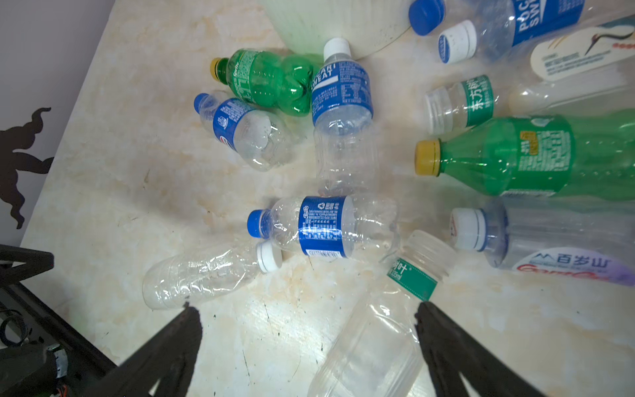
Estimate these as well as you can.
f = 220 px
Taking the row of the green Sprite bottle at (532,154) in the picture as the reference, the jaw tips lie below it.
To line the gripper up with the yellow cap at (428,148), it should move 108 mm right and 29 mm up.
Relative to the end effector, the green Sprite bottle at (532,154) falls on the right.
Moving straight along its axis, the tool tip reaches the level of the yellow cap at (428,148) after 127 mm.
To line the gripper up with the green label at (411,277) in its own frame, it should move 87 mm right and 56 mm down.
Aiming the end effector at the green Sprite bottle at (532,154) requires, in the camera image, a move up.
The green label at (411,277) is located 125 mm from the end effector's fingertips.
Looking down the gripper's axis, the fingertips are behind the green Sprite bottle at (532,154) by 86 mm.
